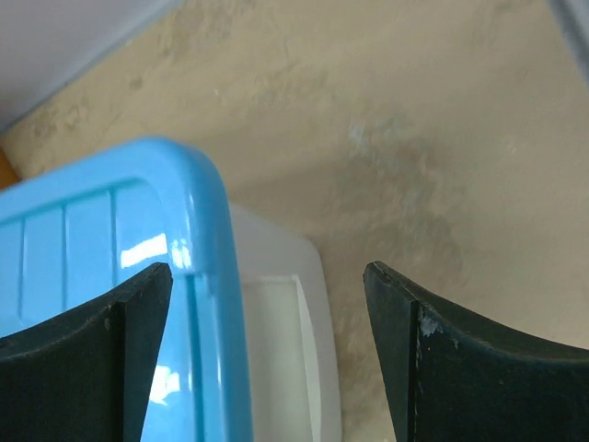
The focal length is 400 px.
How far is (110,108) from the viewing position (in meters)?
0.505

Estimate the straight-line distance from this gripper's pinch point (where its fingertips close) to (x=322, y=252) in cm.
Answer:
19.2

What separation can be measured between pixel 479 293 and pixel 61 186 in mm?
278

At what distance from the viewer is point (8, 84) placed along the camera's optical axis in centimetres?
56.4

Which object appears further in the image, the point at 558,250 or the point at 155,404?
the point at 558,250

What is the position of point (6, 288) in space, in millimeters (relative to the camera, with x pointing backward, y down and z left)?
(-231, 42, 177)

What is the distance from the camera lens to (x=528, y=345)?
0.240ft

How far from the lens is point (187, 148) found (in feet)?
0.614

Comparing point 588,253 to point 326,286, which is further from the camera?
point 326,286

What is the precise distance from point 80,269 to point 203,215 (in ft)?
0.279

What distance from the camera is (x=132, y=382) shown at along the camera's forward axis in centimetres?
10.6

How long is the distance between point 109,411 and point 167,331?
7.4 cm

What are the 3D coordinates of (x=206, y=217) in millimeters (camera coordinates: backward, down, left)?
(-170, -1, 38)

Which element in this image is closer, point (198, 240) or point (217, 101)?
point (198, 240)

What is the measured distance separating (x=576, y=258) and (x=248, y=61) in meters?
0.330

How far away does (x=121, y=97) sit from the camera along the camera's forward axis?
19.64 inches

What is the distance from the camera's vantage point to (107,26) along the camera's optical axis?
51.1 cm

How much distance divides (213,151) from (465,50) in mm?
243

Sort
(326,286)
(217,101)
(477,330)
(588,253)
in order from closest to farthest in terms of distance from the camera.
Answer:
(477,330), (588,253), (326,286), (217,101)

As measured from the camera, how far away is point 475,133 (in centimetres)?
29.9

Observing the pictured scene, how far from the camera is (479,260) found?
0.931 feet

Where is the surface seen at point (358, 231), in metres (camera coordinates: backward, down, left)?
(-0.326, 0.009, -0.051)

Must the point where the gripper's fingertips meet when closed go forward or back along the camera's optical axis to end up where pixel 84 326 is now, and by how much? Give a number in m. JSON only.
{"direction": "back", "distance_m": 0.067}

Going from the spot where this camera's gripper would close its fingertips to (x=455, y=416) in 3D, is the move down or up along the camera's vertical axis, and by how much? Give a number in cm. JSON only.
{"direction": "down", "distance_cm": 2.1}

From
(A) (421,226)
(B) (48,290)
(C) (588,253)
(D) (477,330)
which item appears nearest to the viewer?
(D) (477,330)

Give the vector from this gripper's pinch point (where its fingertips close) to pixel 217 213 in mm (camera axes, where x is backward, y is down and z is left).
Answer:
(-24, -21, 24)

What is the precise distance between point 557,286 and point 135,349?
0.860ft
